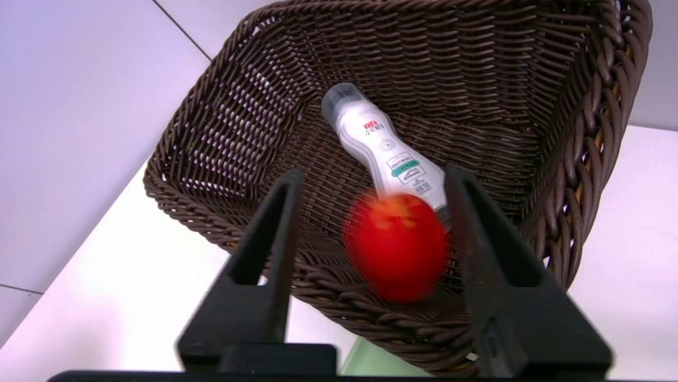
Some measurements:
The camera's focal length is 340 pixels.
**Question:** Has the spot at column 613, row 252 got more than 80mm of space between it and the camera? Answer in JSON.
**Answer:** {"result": true}

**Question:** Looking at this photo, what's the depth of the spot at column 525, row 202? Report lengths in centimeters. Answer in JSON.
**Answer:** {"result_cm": 22.4}

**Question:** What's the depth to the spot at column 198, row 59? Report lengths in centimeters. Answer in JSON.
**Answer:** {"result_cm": 51.2}

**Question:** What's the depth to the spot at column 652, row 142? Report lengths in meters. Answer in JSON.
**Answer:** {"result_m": 0.222}

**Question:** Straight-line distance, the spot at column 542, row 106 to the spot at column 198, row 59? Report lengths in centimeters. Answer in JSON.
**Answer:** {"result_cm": 47.3}

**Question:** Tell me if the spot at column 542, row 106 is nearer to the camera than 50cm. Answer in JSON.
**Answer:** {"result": true}

